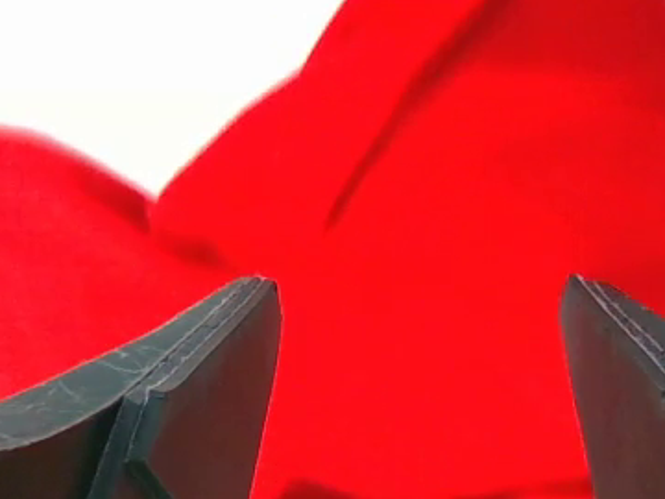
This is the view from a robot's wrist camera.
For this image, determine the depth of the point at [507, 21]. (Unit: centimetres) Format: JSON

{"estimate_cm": 18.1}

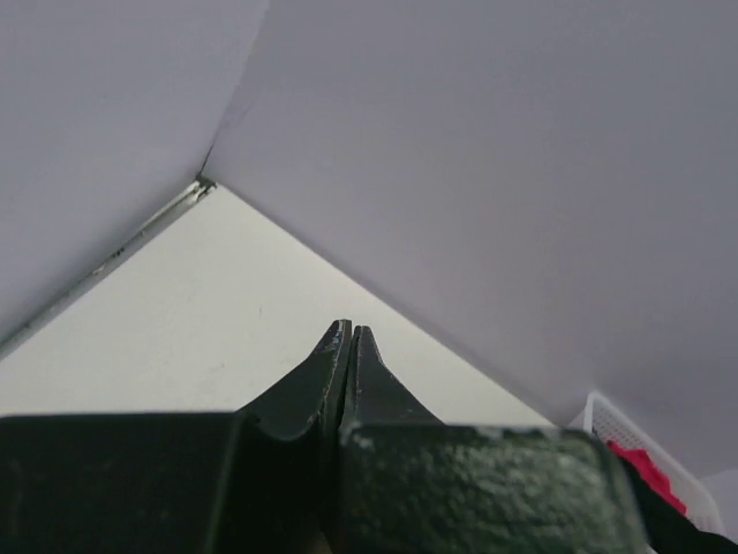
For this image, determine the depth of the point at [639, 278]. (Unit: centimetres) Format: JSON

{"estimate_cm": 71.7}

